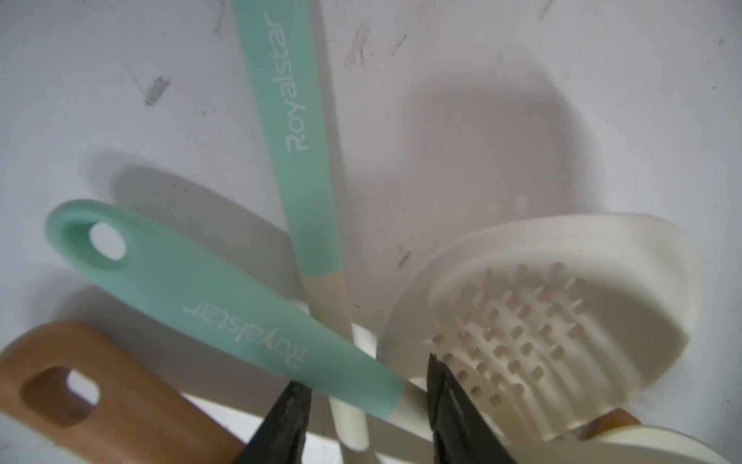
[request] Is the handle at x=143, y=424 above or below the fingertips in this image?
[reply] below
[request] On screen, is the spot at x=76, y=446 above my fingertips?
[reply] no
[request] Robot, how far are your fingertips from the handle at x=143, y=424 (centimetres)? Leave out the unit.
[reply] 6
